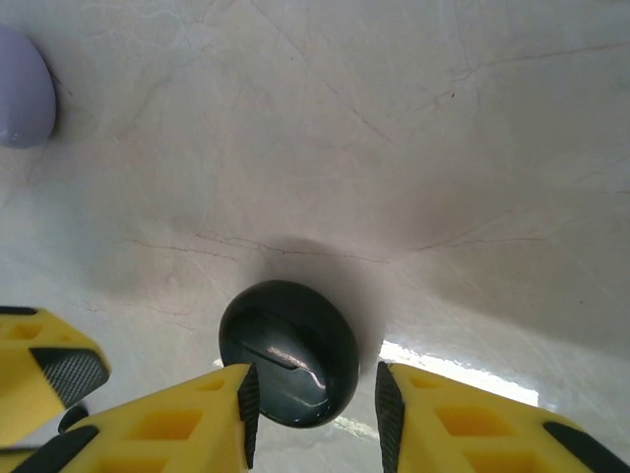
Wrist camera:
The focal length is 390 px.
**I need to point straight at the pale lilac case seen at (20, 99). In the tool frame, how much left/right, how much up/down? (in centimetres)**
left by 11.6 / up by 5.5

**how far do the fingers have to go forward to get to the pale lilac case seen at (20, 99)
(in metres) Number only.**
0.090

